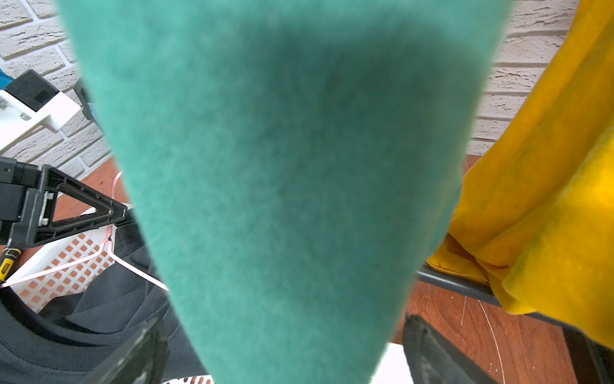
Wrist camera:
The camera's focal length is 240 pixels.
camera range to pixel (136,377):
64 millimetres.
range offset pixel (474,356) behind pixel (25,231):
101 millimetres.
lens-to-pixel (532,128) distance:
263 millimetres.
